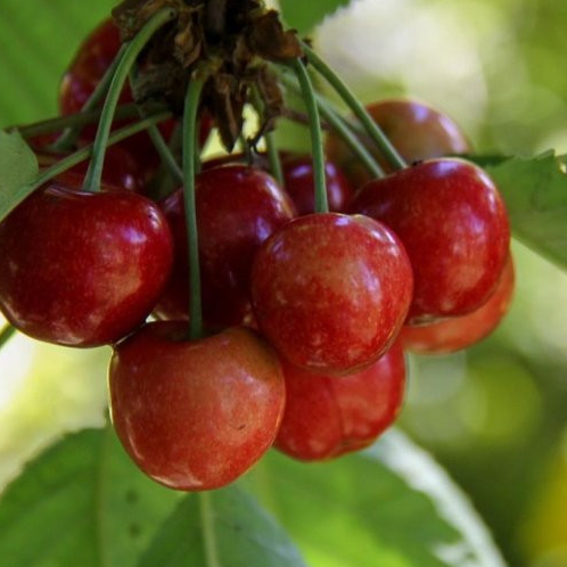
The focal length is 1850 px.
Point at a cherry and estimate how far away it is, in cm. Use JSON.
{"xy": [77, 263], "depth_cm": 22.1}
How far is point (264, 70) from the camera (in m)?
0.250
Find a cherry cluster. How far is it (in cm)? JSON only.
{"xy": [254, 286], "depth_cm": 22.5}
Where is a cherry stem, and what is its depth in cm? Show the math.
Location: (190, 198)
Edges: (192, 75), (195, 337)
Span in pixels = √((195 - 192)² + (337 - 75)²) = 262 px
Actual span ≈ 3.3 cm
Distance = focal length · actual span / span in pixels = 1850 · 3.3 / 262 = 23.3 cm
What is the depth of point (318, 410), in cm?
25.2
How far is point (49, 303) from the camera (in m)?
0.222
